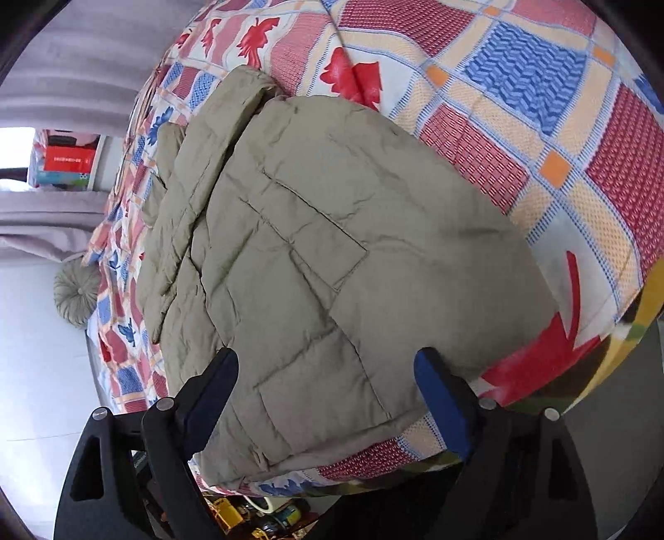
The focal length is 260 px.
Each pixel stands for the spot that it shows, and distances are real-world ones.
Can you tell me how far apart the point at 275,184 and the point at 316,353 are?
153 mm

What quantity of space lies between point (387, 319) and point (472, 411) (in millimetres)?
81

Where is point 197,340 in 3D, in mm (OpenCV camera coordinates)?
(-168, 75, 301)

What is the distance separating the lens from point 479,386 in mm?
117

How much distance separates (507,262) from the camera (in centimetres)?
9.3

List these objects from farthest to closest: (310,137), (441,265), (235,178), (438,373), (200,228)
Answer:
(200,228), (235,178), (310,137), (441,265), (438,373)

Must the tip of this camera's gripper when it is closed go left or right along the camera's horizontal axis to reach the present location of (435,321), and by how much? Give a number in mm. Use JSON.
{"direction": "right", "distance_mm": 54}

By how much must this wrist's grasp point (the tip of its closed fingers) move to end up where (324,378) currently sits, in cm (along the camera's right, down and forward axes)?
(-0.2, 2.9, 4.0)

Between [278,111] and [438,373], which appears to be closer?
[438,373]

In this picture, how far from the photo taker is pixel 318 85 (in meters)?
0.206

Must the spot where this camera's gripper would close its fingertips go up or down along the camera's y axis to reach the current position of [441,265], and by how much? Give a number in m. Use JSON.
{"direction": "up", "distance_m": 0.046}

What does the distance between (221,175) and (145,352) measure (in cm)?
62.4

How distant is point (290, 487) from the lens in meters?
0.236

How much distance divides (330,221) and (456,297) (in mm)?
103

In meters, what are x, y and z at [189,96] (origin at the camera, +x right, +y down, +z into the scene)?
(-0.334, -0.457, 0.430)

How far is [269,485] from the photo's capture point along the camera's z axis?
0.257 metres

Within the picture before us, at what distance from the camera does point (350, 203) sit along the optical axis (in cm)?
16.7

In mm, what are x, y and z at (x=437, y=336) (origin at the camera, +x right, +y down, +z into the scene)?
(55, 26, 115)

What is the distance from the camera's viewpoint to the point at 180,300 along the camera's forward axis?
35.8cm

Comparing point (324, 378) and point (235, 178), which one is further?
point (235, 178)

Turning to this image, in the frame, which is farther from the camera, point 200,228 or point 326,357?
point 200,228

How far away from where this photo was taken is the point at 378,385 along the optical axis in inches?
5.65

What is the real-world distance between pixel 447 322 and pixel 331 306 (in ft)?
0.271

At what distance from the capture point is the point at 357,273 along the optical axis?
0.163 metres

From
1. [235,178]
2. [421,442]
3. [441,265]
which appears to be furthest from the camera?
[235,178]

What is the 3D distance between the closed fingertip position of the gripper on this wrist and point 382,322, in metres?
0.039

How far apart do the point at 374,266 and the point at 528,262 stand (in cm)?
9.1
